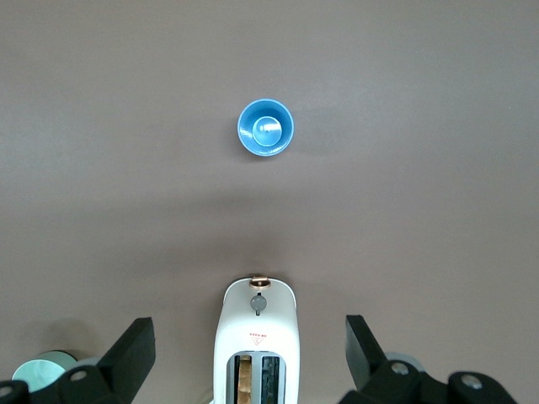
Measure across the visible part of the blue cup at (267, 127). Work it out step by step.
Actual size ~ 8.7 cm
Edges: (237, 127), (293, 127)
Size in the image = 293 - 237 = 56 px
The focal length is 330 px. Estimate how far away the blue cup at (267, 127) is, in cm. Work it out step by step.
Depth = focal length * actual size / size in the image = 330 * 8.7 / 56 = 51.3 cm
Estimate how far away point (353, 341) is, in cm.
13.8
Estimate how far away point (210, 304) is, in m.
0.641
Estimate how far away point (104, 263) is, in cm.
63.0
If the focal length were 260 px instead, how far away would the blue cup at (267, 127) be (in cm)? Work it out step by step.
Depth = focal length * actual size / size in the image = 260 * 8.7 / 56 = 40.4 cm
